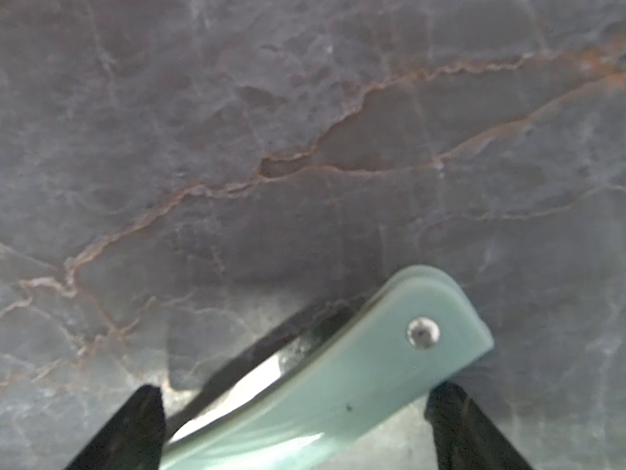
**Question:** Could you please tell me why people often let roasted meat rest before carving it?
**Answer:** Resting helps the meat keep more of its juices when it is cut.

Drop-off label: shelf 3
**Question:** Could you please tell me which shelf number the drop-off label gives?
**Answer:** Shelf 3.

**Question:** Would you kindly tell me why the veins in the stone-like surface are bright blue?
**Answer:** The veins aren't bright blue; they are rusty brown and pale.

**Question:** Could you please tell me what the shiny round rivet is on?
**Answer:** The rivet is on the rounded end of the pale green handle.

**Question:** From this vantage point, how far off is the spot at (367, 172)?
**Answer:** 85 millimeters

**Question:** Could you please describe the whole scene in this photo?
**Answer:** A pale green object with a rounded end and a shiny metal rivet, which looks like a folding knife or peeler, is near the bottom of the view. It is in front of a dark grey, marble-like surface with rusty brown and pale veins. Dark gripper tips can be seen at the bottom edge.

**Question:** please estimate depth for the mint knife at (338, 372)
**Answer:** 92 millimeters

